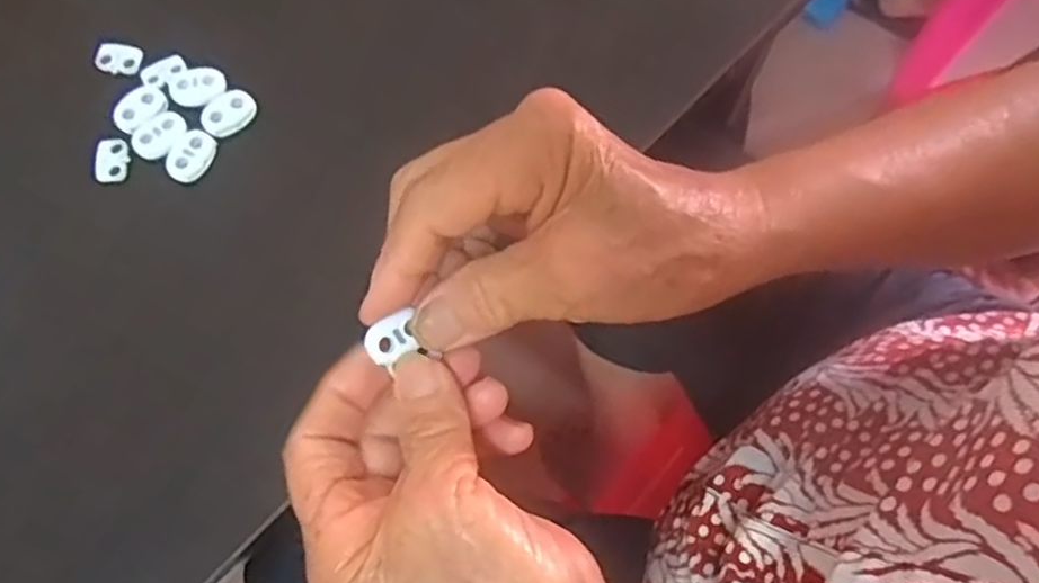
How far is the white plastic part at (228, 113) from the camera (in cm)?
31.9
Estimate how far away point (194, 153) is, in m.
0.31
